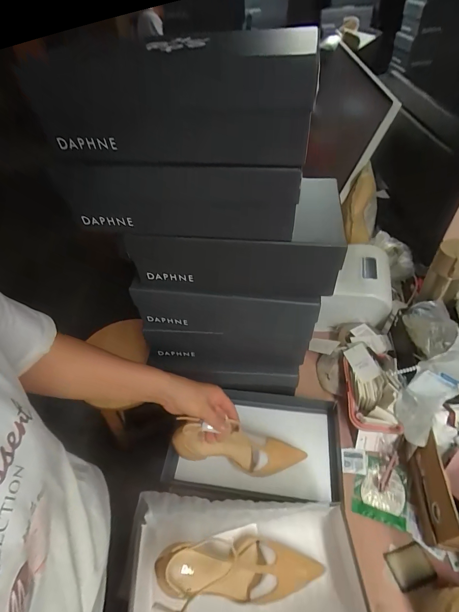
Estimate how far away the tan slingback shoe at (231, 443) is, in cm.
55.4
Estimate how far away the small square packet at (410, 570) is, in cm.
48.0
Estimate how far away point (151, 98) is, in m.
0.317
